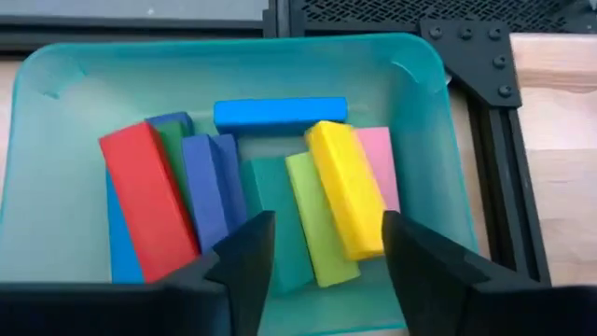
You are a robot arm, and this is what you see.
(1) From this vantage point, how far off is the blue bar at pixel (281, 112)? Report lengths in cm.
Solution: 16.9cm.
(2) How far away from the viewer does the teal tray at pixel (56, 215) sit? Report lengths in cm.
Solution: 13.7cm.
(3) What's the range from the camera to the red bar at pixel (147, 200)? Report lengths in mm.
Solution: 139mm.
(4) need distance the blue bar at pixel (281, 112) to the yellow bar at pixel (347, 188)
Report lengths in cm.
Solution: 5.5cm.
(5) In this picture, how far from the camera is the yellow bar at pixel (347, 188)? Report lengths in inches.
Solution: 6.2in.
